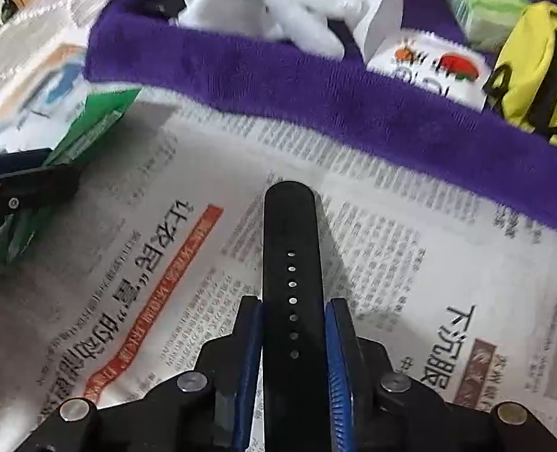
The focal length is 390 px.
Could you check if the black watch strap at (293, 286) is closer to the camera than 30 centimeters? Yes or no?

Yes

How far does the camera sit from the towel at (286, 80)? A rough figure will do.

Around 16 centimeters

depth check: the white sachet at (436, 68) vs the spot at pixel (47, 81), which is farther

The spot at pixel (47, 81)

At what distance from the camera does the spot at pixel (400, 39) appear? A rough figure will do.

Around 19 centimeters

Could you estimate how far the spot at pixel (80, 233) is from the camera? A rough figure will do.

Around 17 centimeters

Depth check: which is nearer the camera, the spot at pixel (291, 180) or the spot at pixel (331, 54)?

The spot at pixel (291, 180)

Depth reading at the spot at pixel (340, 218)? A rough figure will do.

Around 16 centimeters

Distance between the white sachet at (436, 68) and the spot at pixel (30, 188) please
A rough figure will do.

Around 21 centimeters

